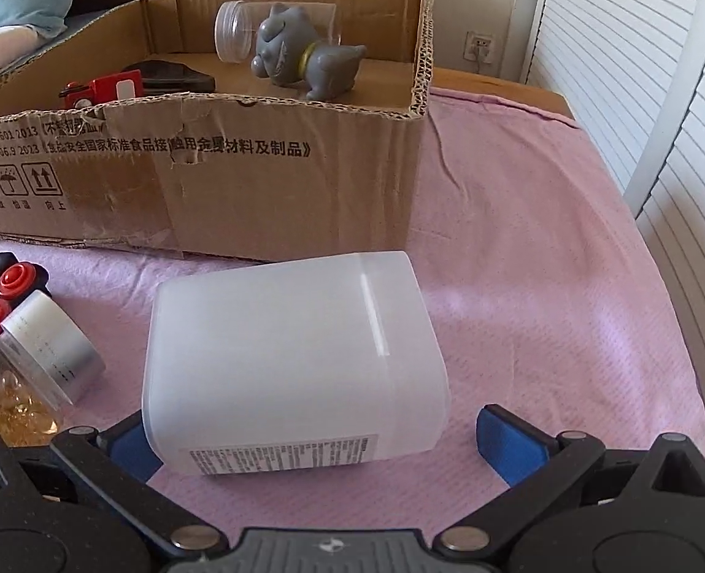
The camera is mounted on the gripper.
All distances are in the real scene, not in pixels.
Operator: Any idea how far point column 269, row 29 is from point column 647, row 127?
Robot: 56.1 centimeters or so.
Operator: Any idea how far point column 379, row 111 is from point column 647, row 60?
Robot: 63.3 centimeters or so.
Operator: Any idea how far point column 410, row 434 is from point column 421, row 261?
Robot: 11.0 centimeters or so.
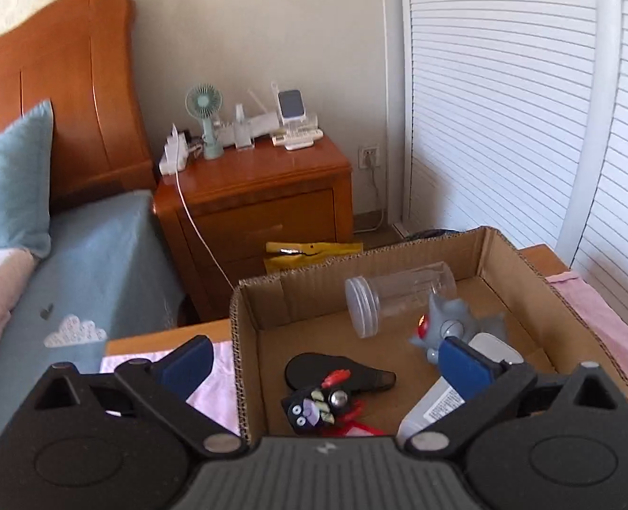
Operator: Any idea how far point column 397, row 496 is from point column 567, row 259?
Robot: 68.5 centimeters or so.
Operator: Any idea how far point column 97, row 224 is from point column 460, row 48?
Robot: 100.7 centimeters or so.
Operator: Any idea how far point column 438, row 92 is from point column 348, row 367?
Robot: 92.1 centimeters or so.
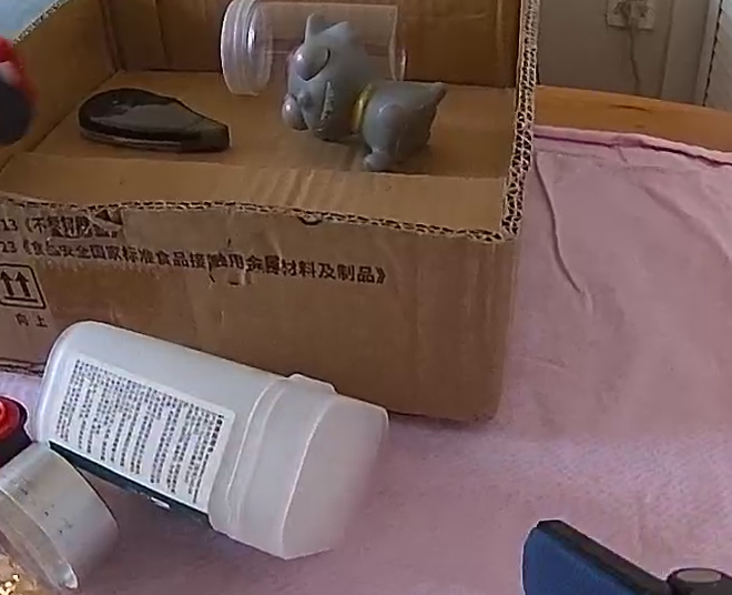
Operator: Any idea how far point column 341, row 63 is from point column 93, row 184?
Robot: 12.5 centimeters or so.
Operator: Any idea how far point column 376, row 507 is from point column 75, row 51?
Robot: 32.0 centimeters or so.
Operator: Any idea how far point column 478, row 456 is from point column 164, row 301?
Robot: 11.2 centimeters or so.
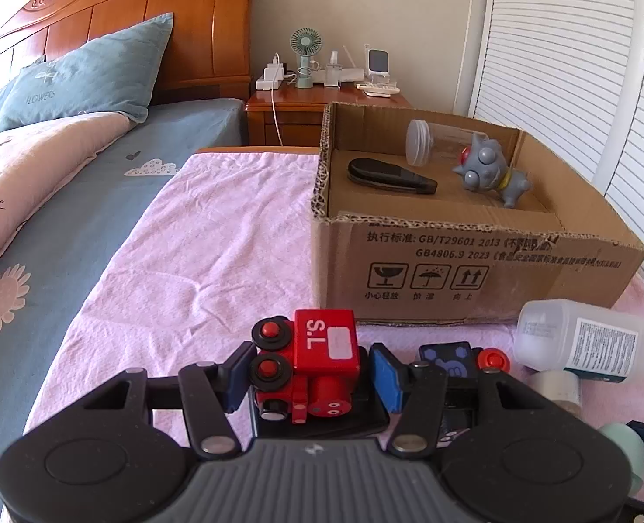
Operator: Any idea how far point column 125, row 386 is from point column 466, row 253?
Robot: 16.0 centimeters or so.
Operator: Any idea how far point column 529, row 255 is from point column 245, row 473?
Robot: 17.5 centimeters or so.
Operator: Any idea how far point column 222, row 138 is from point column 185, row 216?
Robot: 51.1 centimeters or so.
